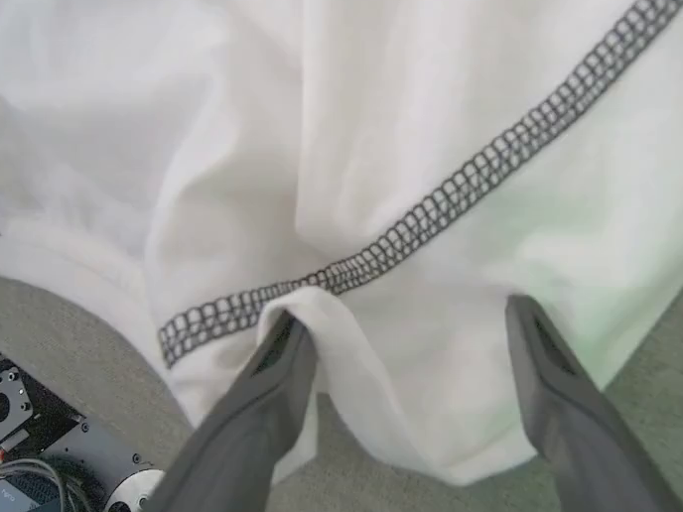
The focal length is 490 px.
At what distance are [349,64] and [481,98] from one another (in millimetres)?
31

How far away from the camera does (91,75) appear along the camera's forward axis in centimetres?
14.9

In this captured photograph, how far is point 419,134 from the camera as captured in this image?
10.3 centimetres

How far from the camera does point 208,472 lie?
0.07 meters

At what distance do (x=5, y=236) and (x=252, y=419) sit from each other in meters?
0.15

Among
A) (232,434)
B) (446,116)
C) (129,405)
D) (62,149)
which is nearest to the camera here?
(232,434)

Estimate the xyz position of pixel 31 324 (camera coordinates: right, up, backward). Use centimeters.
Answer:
(-12.1, -2.7, -20.9)

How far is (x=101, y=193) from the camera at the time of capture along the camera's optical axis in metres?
0.16

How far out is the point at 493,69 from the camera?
9.6 cm

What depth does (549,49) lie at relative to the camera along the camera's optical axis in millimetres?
93

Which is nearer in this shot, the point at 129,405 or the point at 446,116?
the point at 446,116

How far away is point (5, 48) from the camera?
0.17m

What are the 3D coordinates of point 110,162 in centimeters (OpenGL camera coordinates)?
(-6.5, 2.7, -14.8)

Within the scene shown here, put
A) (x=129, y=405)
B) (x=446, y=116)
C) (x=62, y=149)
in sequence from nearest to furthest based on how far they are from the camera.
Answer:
(x=446, y=116)
(x=62, y=149)
(x=129, y=405)

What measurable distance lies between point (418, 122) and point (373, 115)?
0.038 ft

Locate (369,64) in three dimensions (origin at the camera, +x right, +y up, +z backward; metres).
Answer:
(0.006, 0.043, -0.108)

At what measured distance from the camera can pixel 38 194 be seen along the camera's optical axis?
0.556 ft

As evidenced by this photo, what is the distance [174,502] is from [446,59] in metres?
0.09

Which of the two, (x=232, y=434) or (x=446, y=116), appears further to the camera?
(x=446, y=116)

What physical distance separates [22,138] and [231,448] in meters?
0.13

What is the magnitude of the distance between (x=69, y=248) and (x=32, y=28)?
0.230 ft

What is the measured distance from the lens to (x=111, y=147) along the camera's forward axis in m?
0.14
